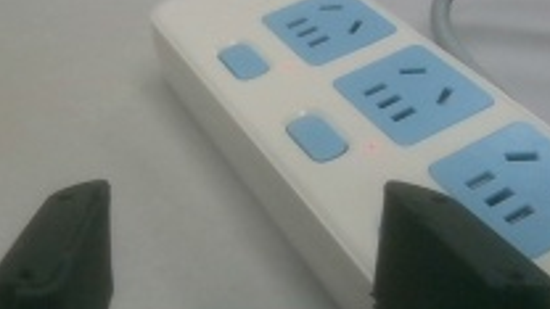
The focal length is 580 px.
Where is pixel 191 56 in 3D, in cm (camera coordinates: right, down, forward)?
(-2.9, -3.3, 19.3)

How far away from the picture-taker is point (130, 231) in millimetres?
180

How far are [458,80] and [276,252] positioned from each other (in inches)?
2.91

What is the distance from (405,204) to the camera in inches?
3.61

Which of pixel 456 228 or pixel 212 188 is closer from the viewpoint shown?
pixel 456 228

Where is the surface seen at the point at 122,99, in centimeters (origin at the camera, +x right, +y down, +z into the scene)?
(-6.1, -2.2, 22.3)

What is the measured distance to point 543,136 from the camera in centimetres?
16.4

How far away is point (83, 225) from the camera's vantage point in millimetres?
80

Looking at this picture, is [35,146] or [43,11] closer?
[35,146]

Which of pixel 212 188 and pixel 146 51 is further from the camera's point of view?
pixel 146 51

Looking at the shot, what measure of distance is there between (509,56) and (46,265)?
207 mm

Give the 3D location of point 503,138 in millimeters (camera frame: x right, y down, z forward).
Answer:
(60, -4, 163)

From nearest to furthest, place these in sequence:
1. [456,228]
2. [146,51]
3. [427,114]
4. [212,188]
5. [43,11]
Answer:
[456,228] → [427,114] → [212,188] → [146,51] → [43,11]

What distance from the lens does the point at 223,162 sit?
7.84 inches

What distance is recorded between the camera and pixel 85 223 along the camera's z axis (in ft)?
0.27

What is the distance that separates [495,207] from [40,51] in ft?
0.64

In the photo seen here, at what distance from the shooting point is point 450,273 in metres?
0.08

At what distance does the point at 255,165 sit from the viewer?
0.17 m

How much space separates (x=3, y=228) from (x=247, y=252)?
0.08m

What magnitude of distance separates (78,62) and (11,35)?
4.3 cm

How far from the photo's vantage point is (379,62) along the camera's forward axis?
7.34 inches

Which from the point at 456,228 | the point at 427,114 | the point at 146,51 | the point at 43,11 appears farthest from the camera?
the point at 43,11

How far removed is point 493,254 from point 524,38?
0.18m
